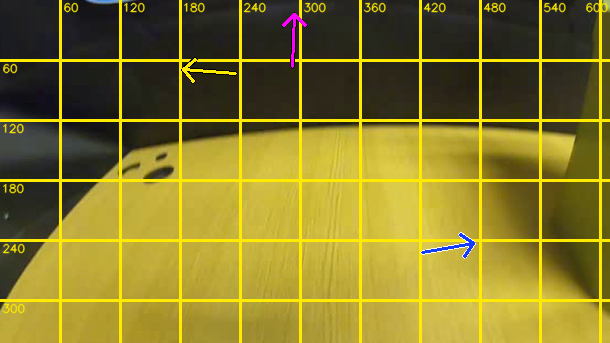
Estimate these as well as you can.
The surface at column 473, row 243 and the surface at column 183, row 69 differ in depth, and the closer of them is the surface at column 473, row 243.
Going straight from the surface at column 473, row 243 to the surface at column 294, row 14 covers 0.413 metres.
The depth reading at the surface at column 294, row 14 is 0.458 metres.
